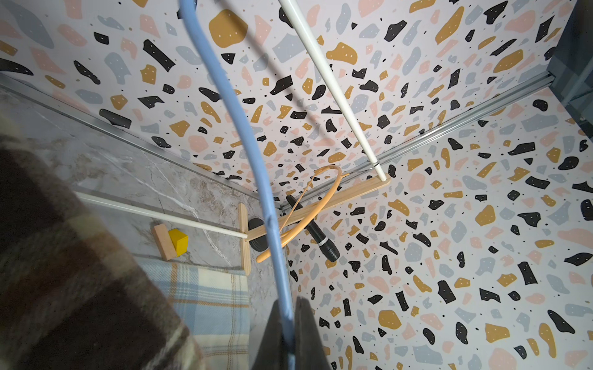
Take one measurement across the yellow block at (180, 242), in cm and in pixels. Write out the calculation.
Real size ≈ 5.5 cm
Opposite edges: (175, 229), (185, 252)
Apparent size = √((185 − 175)² + (252 − 229)²) = 25 px
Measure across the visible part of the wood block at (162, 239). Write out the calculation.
Real size ≈ 7.3 cm
Opposite edges: (157, 225), (170, 259)
Apparent size = √((170 − 157)² + (259 − 225)²) = 36 px
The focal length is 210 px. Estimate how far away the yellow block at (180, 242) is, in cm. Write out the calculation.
Distance = focal length × real size / apparent size = 210 × 5.5 / 25 = 46.2 cm
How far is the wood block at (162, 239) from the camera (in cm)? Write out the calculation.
Distance = focal length × real size / apparent size = 210 × 7.3 / 36 = 42.6 cm
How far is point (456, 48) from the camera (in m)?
0.476
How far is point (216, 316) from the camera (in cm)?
47.5
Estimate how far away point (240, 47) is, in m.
0.384
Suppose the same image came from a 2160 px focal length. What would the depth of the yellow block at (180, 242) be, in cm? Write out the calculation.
Distance = focal length × real size / apparent size = 2160 × 5.5 / 25 = 475.2 cm
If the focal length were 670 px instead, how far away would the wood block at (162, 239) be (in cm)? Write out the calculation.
Distance = focal length × real size / apparent size = 670 × 7.3 / 36 = 135.9 cm
